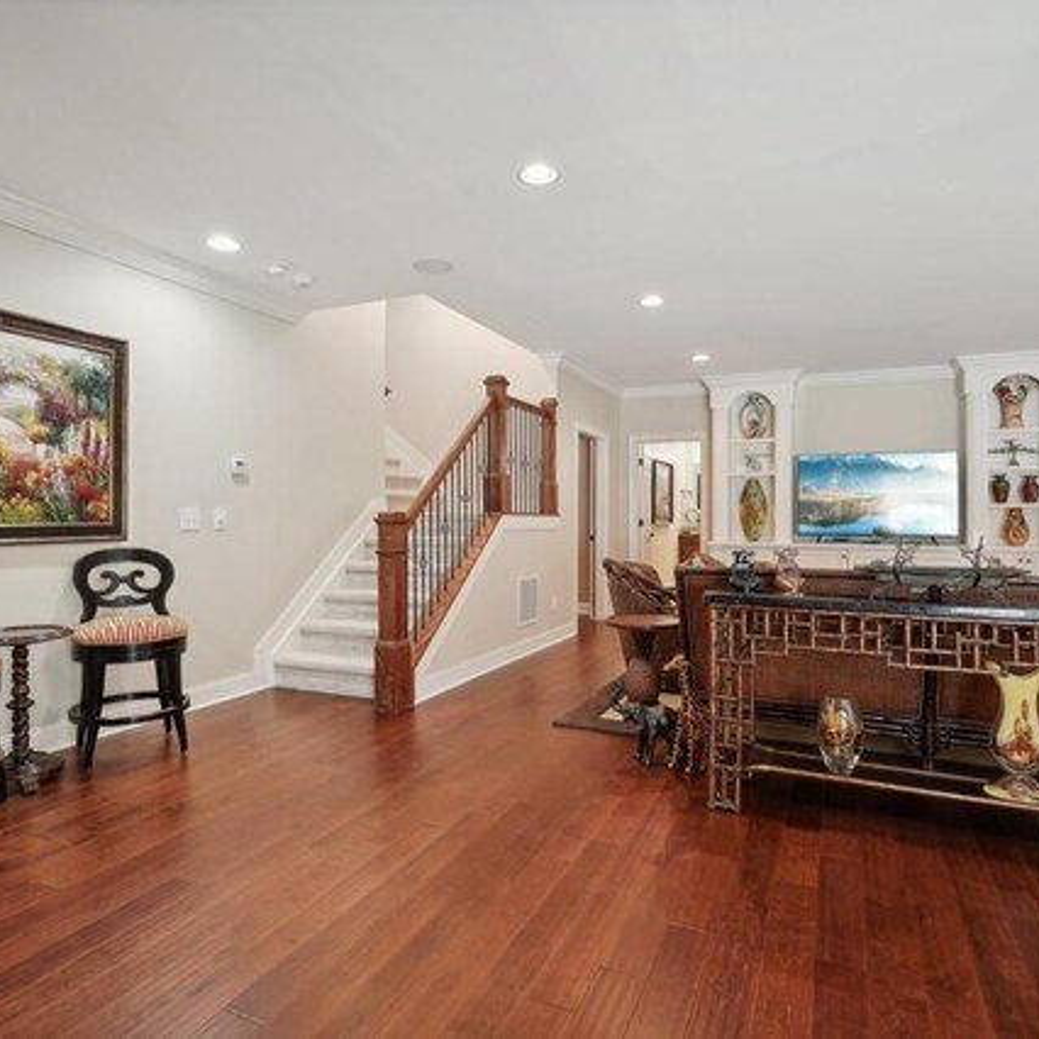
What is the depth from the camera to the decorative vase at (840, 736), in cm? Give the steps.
Edge pixels: (841, 697), (841, 776)
Physical size parallel to the image plane ≈ 29.1 cm
Apparent size = 776 - 697 = 79 px
Focal length ≈ 710 px
Depth = focal length * physical size / apparent size = 710 * 29.1 / 79 = 261.5 cm
